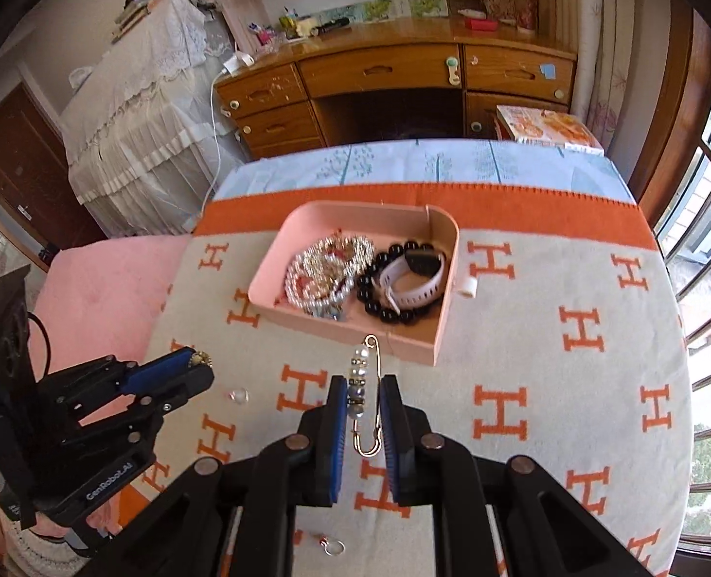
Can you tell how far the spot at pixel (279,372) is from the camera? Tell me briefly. The spot at pixel (279,372) sits about 270 mm away.
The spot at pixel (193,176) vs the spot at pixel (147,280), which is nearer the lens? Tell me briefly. The spot at pixel (147,280) is closer to the camera.
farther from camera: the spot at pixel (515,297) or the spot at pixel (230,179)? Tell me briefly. The spot at pixel (230,179), it's more distant.
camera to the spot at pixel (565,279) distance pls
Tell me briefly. Looks like 243 mm.
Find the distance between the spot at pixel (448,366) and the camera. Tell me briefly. About 235 mm from the camera.
